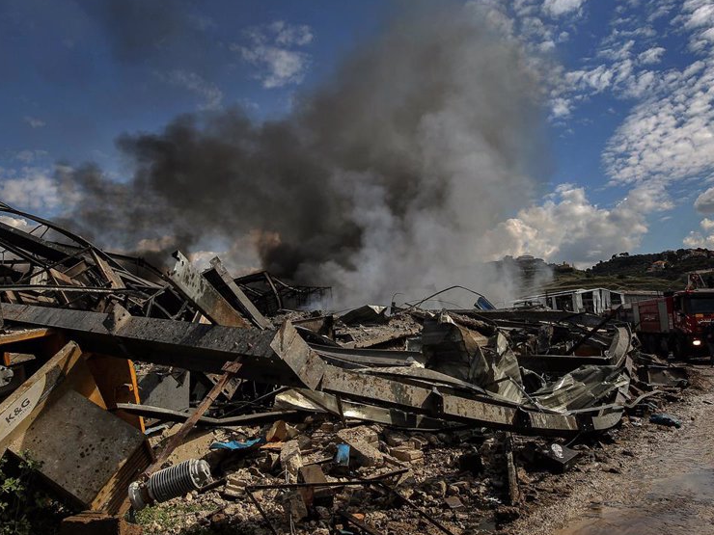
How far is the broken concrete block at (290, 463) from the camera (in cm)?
476.2
